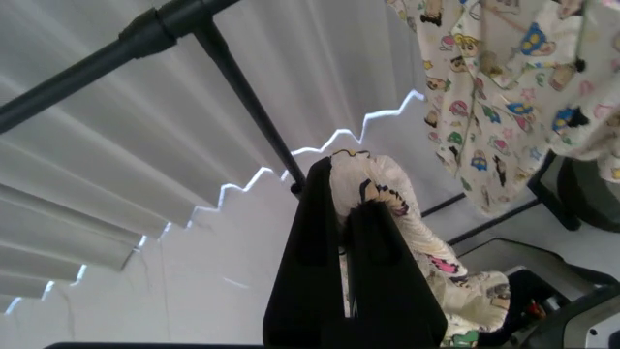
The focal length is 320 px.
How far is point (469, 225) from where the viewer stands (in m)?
1.18

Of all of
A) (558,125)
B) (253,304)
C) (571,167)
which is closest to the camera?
(558,125)

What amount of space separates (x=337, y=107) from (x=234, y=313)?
3.220ft

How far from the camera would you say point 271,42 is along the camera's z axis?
3.359 ft

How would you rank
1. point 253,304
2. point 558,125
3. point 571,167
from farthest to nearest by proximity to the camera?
point 253,304, point 571,167, point 558,125

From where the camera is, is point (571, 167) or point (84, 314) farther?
point (84, 314)

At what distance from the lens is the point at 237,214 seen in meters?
1.50

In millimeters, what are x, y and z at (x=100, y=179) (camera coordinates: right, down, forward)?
(-767, 10, 1133)

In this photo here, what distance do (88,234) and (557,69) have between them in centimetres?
166.1

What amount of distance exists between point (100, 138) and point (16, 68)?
28.7 centimetres

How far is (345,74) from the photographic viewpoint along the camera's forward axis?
1225 millimetres

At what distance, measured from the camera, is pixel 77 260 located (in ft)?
4.53

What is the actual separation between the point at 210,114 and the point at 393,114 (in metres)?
0.84

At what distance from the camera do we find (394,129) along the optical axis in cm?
146.3

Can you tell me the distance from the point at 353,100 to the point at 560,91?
1.00 metres

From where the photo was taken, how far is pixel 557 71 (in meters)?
0.38

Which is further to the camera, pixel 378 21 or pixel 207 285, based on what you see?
pixel 207 285

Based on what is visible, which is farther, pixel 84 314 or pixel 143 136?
pixel 84 314

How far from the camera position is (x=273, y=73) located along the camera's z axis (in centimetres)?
112.3

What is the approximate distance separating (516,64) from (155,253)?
1607mm

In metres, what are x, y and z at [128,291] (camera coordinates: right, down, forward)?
(-0.869, 0.549, 1.484)

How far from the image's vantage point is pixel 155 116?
1054 mm

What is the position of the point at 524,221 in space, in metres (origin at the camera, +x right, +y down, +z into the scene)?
(0.786, 0.162, 1.130)
